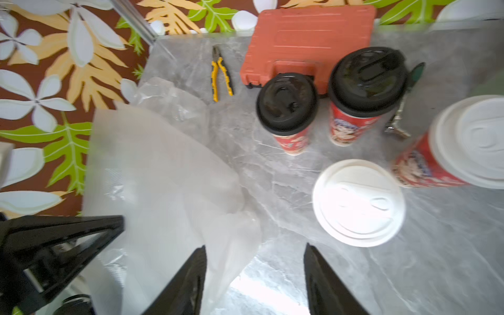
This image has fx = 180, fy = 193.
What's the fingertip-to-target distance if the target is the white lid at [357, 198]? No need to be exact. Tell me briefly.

Approximately 15cm.

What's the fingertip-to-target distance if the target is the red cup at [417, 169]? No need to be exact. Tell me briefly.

Approximately 27cm.

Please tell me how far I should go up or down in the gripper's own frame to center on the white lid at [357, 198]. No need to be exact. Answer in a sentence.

You'd move 3cm down.

